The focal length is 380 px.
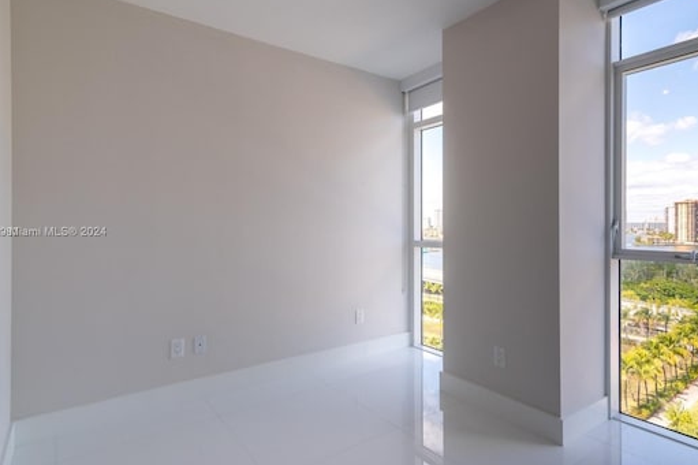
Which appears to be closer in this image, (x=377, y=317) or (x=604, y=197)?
(x=604, y=197)

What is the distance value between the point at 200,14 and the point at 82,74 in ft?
2.72

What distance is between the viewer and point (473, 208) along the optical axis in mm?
2598

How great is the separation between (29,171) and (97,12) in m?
1.05

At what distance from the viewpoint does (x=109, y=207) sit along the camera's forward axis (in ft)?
8.15

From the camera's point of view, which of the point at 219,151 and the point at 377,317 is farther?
the point at 377,317

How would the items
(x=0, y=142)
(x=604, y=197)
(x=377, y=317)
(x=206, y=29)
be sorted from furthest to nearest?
1. (x=377, y=317)
2. (x=206, y=29)
3. (x=604, y=197)
4. (x=0, y=142)

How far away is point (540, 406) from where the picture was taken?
2182 mm

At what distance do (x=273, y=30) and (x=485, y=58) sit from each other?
1529 millimetres

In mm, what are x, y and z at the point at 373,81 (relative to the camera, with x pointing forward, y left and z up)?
(3614, -242, 1423)

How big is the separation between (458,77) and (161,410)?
304 cm

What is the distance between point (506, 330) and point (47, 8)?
3330mm

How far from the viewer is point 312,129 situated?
3270mm

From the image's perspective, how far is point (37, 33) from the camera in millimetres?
2279

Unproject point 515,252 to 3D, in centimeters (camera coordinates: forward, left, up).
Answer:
(233, -104, -12)

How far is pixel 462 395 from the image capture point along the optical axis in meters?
2.65

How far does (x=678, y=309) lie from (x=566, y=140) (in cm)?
118

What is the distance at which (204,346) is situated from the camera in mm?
2786

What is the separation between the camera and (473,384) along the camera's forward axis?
2586 millimetres

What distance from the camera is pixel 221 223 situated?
113 inches

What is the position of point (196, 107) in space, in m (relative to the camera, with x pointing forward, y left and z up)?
(2.76, 1.06, 0.88)

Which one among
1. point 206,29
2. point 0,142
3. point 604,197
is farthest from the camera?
point 206,29
